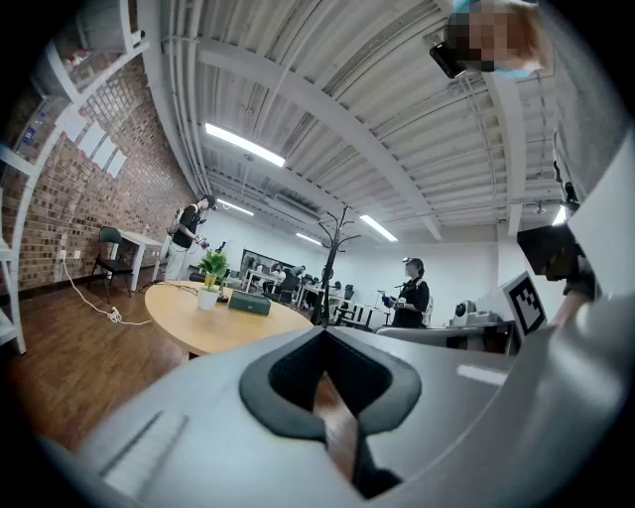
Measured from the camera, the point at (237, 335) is 52 cm away.
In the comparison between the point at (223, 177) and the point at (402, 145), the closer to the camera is the point at (402, 145).
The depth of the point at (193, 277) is 187 cm.
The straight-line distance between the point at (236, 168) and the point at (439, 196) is 455 cm.
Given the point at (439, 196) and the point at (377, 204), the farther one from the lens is the point at (377, 204).
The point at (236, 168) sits 316 cm from the camera.
